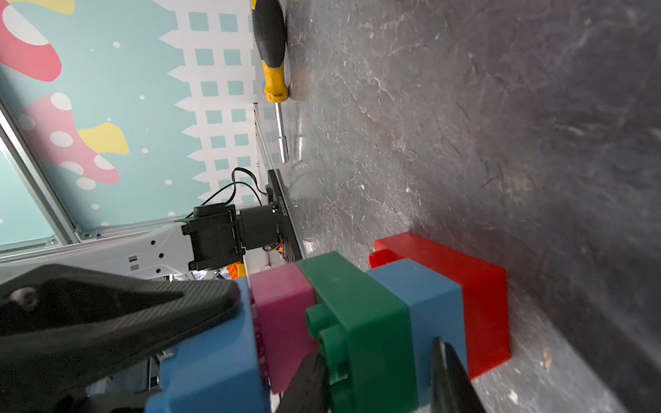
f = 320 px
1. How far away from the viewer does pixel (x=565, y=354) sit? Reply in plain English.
Roughly 8.5 cm from the viewpoint.
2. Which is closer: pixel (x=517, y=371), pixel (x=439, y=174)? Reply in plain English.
The nearer one is pixel (x=517, y=371).
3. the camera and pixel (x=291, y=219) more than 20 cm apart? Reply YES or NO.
YES.
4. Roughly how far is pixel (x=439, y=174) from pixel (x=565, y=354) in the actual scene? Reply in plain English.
It comes to 7.1 cm.
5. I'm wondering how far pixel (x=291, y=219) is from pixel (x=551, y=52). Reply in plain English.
About 44.0 cm.
